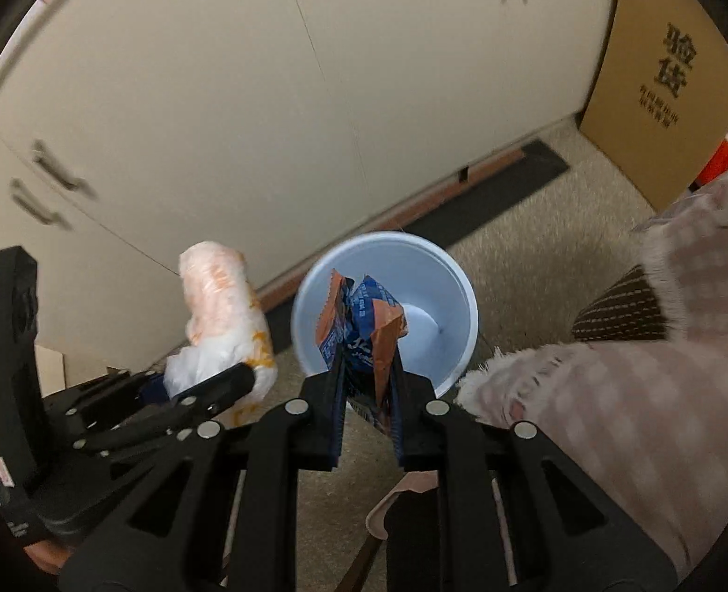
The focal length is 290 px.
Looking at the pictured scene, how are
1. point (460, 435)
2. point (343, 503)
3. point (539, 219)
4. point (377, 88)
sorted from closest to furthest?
point (460, 435)
point (377, 88)
point (343, 503)
point (539, 219)

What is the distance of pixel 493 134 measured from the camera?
22.64 inches

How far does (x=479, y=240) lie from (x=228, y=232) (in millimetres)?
555

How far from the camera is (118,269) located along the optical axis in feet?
1.180

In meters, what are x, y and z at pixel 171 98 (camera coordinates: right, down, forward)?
(-0.224, -0.223, 0.216)

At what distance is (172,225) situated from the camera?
373 millimetres

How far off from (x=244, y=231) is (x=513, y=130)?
0.700 m

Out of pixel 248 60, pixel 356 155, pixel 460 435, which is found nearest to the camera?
pixel 460 435

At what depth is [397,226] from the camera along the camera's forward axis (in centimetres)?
70.3

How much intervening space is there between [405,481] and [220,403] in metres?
0.520

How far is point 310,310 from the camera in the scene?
42.0cm

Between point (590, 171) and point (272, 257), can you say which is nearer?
point (272, 257)

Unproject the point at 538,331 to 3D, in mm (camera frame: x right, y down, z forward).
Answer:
(389, 83, 555)

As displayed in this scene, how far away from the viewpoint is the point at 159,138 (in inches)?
9.83

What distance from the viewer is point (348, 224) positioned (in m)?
0.624

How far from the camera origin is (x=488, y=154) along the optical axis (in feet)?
2.111

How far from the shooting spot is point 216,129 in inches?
11.43

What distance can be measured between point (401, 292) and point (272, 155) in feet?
1.114

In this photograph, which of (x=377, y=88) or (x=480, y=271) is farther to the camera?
(x=480, y=271)

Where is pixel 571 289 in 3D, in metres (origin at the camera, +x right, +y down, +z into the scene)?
(0.497, -0.009, 0.562)

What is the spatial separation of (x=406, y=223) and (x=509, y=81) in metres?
0.442

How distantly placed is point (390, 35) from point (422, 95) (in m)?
0.139

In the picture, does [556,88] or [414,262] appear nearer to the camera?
[414,262]
